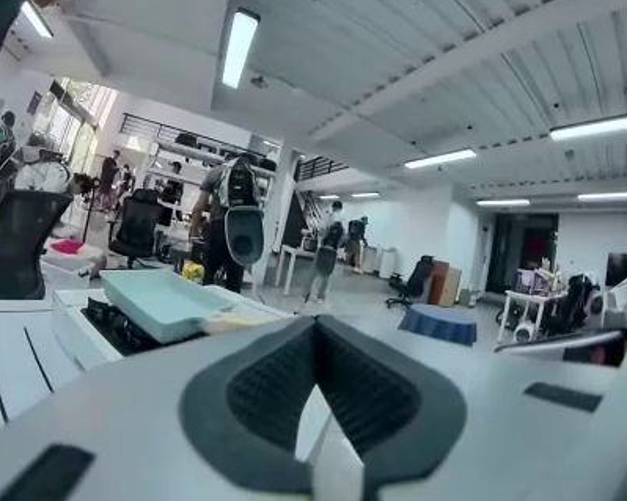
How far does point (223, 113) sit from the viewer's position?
3.385 metres

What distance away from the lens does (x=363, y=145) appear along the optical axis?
3904mm

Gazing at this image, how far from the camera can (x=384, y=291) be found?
5008 mm

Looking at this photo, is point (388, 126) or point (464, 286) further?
point (464, 286)

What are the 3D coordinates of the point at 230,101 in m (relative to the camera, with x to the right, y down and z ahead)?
(-1.334, -2.303, 3.126)

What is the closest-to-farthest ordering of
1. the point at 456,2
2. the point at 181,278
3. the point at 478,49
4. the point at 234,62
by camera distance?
the point at 181,278, the point at 456,2, the point at 478,49, the point at 234,62

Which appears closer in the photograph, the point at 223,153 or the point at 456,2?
the point at 456,2

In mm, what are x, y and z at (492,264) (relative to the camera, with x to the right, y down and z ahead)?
(4289, 498, 5016)

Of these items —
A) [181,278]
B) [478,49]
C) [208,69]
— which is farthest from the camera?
[208,69]

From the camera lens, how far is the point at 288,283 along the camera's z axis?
364.2 centimetres

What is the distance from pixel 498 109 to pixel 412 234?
124.82 inches

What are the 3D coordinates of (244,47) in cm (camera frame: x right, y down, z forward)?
(-60.4, -169.6, 151.2)

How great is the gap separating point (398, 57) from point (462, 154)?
1.611 metres

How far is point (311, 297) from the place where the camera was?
3.728 metres

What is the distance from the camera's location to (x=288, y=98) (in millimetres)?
2856

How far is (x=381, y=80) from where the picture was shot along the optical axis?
213.4cm

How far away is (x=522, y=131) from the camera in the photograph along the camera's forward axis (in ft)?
7.309

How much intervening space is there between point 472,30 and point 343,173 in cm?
392.1

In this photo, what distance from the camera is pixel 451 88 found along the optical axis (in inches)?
76.73

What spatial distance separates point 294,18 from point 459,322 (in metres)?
2.768

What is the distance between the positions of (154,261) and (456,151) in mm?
4236

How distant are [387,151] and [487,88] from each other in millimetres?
2270

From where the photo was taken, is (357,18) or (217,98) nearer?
(357,18)
